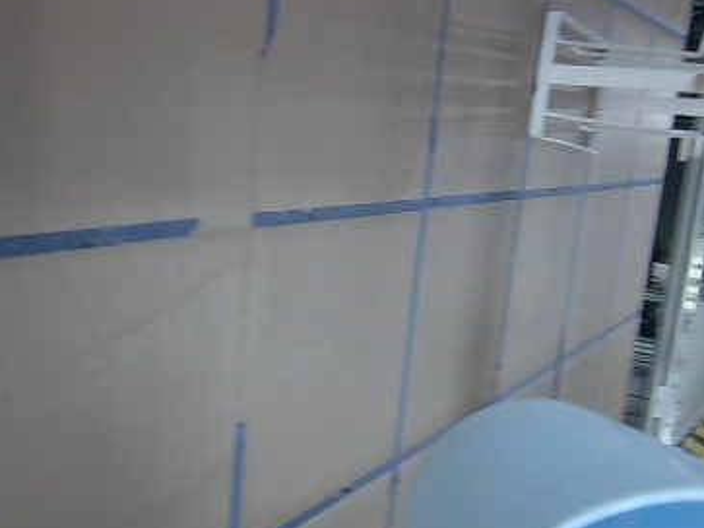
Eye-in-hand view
### point (216, 96) further from lens than point (648, 30)
No.

### point (10, 33) further from lens than point (268, 299)
No.

### point (650, 480) further from lens than point (35, 109)
No.

### Tell me the distance between point (268, 299) and point (216, 96). [millimetres]
145

### What is the depth value of point (580, 511)? [millimetres]
128

### Please give distance of point (580, 511) from point (648, 30). [millimetres]
1339

